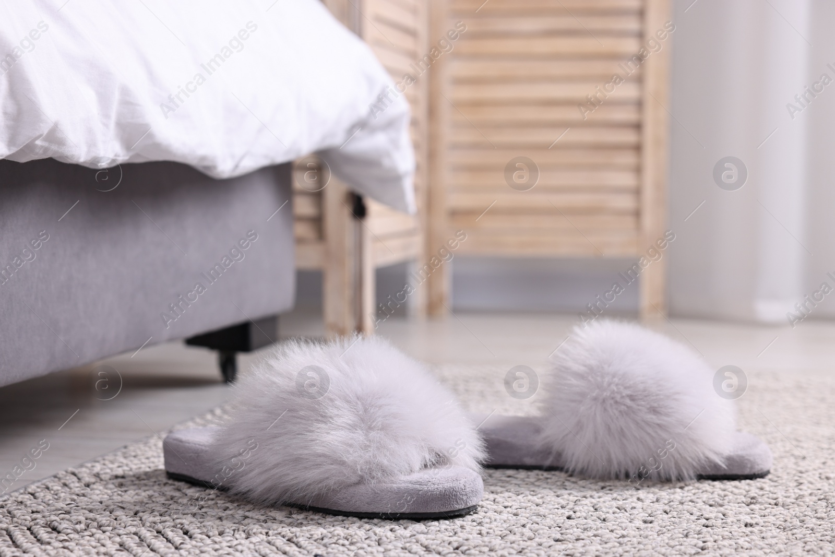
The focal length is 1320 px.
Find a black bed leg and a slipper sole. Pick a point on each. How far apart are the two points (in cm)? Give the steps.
Black bed leg: at (237, 342), depth: about 150.0 cm
Slipper sole: at (350, 498), depth: about 95.1 cm
Gap in the image plane: about 17.9 cm
Depth gap = 150.0 - 95.1 = 54.9 cm
Total distance = sqrt(gap in the image plane^2 + depth gap^2) = sqrt(17.9^2 + 54.9^2) = 57.7 cm
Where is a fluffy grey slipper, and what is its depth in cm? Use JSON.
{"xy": [339, 438], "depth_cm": 94.9}
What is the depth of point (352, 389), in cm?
97.3
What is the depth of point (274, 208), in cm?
153.4
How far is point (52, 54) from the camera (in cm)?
95.2
